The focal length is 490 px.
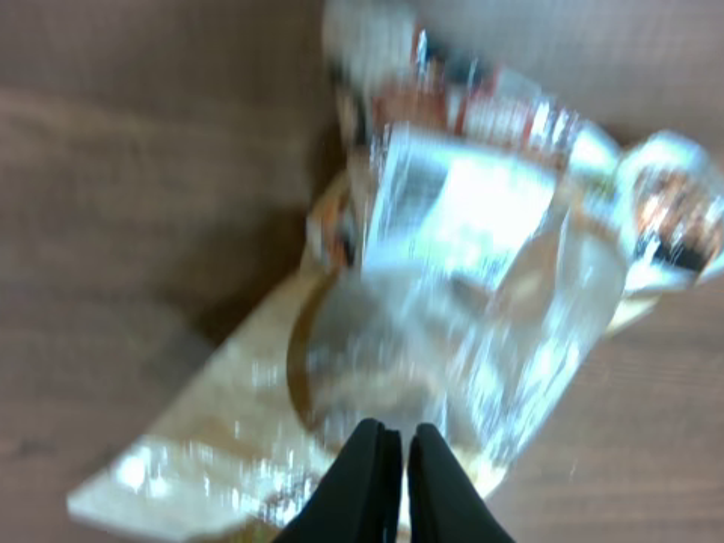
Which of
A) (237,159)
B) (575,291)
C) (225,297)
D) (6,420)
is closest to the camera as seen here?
(575,291)

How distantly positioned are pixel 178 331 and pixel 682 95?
20.7cm

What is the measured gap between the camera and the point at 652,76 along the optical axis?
0.151m

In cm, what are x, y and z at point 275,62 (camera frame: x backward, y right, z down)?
(-15.7, -2.7, -6.6)

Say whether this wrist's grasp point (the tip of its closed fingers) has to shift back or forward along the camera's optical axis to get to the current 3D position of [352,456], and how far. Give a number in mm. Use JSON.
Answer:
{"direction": "back", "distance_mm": 18}

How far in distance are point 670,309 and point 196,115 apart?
19.5cm

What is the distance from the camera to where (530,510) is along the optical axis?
0.252 m

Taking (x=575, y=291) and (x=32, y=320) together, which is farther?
(x=32, y=320)

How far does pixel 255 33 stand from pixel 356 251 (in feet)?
0.252

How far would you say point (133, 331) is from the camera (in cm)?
21.0

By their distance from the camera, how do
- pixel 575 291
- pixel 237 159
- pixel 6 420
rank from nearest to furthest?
pixel 575 291 < pixel 237 159 < pixel 6 420

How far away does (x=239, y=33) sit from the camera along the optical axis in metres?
0.154

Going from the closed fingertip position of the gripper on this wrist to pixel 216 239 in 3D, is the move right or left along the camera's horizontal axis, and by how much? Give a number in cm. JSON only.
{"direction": "left", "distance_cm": 6.0}

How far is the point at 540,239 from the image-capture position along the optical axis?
135 millimetres

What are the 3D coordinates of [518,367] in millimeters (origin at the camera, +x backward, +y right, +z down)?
(-157, 51, 31)

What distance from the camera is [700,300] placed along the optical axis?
7.41 inches

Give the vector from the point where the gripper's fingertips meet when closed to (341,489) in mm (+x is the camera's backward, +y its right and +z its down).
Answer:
(28, -9, -4)

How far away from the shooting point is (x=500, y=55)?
15.1 cm

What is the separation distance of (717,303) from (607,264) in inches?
3.22

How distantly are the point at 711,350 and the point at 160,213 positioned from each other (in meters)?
0.231

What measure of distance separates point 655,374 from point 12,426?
0.972ft

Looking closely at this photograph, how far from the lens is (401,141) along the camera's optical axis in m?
0.114

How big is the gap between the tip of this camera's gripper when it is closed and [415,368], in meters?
0.059

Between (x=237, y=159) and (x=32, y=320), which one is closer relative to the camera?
(x=237, y=159)

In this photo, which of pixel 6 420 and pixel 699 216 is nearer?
pixel 699 216

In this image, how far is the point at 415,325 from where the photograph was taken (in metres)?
0.147

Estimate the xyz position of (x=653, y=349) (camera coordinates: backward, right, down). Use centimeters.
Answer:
(-20.0, 12.5, 3.3)
